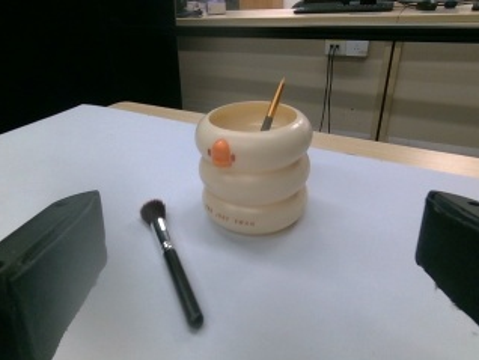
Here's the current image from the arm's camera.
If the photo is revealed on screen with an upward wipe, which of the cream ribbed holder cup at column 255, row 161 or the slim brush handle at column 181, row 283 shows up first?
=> the slim brush handle
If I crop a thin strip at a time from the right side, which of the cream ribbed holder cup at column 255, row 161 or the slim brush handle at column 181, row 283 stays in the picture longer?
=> the slim brush handle
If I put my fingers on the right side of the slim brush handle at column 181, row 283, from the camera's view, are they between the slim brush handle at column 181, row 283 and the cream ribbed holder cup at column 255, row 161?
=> yes
